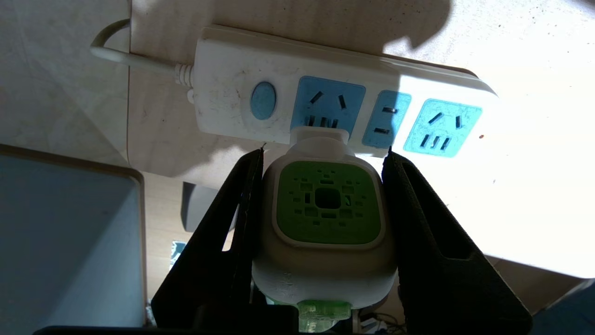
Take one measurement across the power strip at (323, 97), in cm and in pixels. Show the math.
True size ≈ 15.7 cm
Endpoints: (193, 75), (489, 126)
Apparent size = √((489 - 193)² + (126 - 75)²) = 300 px
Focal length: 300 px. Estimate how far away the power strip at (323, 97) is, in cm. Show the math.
Depth = focal length × true size / apparent size = 300 × 15.7 / 300 = 15.7 cm
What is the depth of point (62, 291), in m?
0.809
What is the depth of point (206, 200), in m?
0.902
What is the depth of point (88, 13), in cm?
83.4
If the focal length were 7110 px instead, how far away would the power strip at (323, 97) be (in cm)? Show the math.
Depth = focal length × true size / apparent size = 7110 × 15.7 / 300 = 372.1 cm
